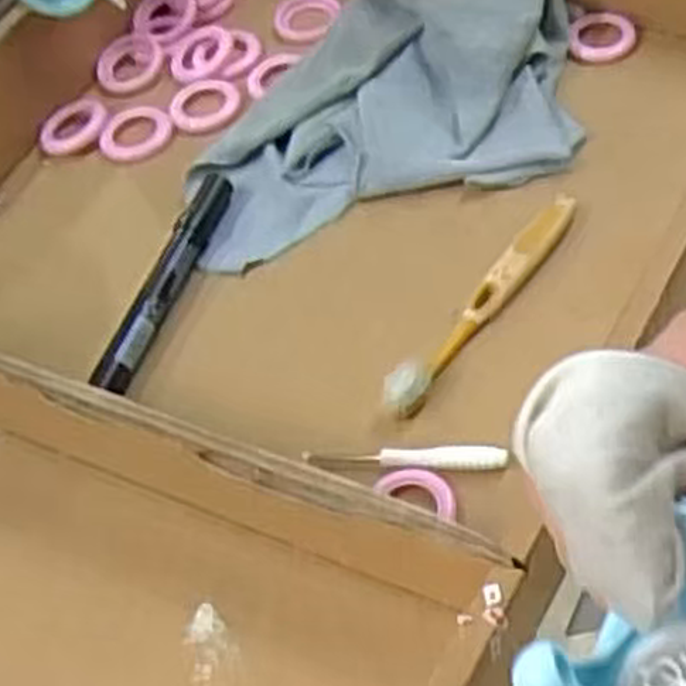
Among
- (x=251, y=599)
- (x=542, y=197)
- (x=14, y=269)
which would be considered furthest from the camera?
(x=14, y=269)

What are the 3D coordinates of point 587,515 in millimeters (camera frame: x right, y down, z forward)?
(42, 29, 176)

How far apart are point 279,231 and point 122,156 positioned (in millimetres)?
109

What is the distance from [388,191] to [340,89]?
0.063 meters

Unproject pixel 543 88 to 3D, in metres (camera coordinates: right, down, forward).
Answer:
(0.102, -0.126, 0.545)

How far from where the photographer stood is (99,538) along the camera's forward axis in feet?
1.478

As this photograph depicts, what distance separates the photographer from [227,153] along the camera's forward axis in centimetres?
56.3

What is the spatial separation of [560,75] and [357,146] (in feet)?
0.366

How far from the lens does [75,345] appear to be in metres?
0.537

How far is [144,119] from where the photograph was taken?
0.606 m

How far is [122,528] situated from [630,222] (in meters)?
0.259

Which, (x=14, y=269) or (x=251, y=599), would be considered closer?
(x=251, y=599)

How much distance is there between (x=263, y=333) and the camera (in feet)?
1.613

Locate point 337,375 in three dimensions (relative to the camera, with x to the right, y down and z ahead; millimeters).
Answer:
(-1, 15, 468)

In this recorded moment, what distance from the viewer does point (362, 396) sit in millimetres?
456

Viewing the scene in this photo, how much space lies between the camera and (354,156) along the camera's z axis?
1.762 ft

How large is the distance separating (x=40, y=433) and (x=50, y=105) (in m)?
0.217

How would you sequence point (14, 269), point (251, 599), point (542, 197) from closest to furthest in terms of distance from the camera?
point (251, 599) < point (542, 197) < point (14, 269)

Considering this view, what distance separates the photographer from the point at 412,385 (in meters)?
0.442

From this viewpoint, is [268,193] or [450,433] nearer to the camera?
[450,433]

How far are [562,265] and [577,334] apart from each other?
1.47 inches

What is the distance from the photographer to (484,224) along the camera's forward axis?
1.663ft
